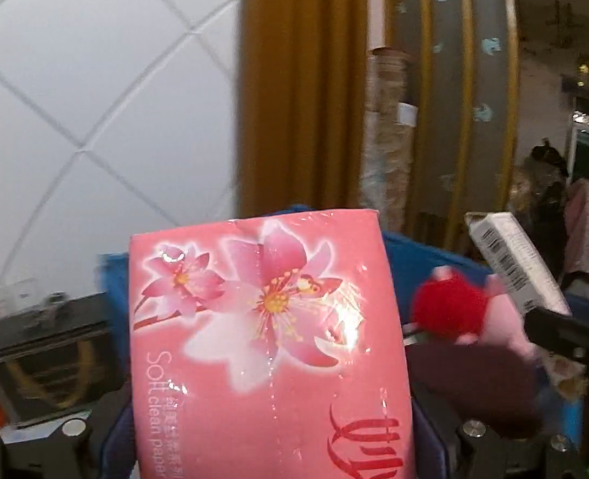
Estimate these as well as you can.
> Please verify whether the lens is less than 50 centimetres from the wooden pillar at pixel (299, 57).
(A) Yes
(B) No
B
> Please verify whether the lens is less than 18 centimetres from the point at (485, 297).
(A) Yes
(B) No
B
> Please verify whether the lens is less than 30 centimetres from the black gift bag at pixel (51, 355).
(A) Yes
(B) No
B
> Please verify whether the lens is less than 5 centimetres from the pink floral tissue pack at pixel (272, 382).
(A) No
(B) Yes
A
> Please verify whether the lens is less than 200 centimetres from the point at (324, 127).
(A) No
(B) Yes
B
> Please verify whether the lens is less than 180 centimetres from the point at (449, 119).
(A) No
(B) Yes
B
